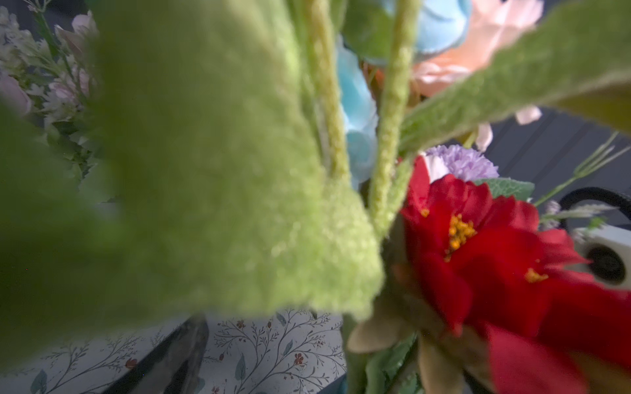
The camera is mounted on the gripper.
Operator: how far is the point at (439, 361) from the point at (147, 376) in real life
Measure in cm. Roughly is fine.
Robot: about 9 cm
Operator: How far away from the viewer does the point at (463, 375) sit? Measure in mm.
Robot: about 72 mm
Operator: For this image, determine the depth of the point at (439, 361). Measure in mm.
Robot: about 68 mm
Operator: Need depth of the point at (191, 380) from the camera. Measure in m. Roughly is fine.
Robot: about 0.08 m
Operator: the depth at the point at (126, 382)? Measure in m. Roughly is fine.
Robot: about 0.06 m
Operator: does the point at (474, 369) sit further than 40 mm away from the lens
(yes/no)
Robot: yes
